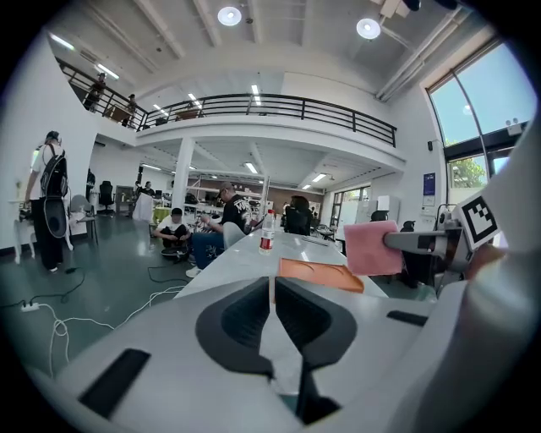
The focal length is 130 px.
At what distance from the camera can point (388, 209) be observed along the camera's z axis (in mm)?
2420

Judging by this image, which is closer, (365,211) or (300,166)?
(365,211)

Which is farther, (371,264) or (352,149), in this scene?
(352,149)

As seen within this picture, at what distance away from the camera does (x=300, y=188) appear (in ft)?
18.545

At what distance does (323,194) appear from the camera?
557.3 centimetres

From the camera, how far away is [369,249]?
19.9 centimetres

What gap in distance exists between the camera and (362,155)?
228.3 centimetres

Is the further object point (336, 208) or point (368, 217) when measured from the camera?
point (336, 208)

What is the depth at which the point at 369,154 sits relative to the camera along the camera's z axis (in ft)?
7.404

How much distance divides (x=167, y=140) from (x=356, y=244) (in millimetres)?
4376

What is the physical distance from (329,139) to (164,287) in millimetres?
3630

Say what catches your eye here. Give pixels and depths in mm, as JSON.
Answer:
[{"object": "box", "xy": [321, 275], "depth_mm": 347}, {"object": "cloth", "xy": [371, 248], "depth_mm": 198}]

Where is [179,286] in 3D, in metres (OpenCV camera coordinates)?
(-1.012, 0.789, 1.144)

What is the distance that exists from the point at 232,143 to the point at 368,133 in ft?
11.808

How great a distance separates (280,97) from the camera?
2.488m

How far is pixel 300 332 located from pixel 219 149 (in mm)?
4628

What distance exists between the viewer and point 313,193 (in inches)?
222.94

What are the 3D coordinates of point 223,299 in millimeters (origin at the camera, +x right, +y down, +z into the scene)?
(-28, 51, 67)
